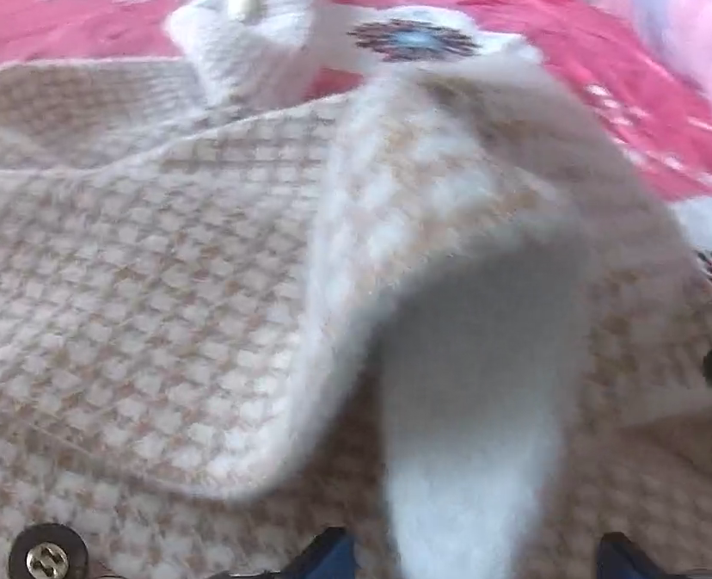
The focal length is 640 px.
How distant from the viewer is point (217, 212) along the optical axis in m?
0.28

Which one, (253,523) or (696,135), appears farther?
(696,135)

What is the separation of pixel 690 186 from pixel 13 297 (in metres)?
0.44

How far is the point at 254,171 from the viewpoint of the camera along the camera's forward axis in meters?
0.30

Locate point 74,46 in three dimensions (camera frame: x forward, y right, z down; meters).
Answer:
(0.478, -0.242, -0.208)

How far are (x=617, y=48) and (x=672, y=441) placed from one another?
58.7 centimetres

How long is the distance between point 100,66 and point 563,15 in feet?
1.88

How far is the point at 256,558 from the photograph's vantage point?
0.18 meters

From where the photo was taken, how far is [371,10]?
625 mm

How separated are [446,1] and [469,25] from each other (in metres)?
0.09

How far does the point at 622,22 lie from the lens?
723 mm

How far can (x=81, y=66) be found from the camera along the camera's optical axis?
0.38 meters

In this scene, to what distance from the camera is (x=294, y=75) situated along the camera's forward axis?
1.497ft

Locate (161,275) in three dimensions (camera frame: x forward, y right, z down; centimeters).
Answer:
(25.0, -7.8, -0.7)

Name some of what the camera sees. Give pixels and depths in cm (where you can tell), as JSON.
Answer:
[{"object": "metal button", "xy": [48, 563]}, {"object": "pink floral bedspread", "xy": [70, 3], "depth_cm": 55.6}, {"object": "coat", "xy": [70, 309], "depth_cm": 23.4}]

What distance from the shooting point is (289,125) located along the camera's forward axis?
0.31 meters
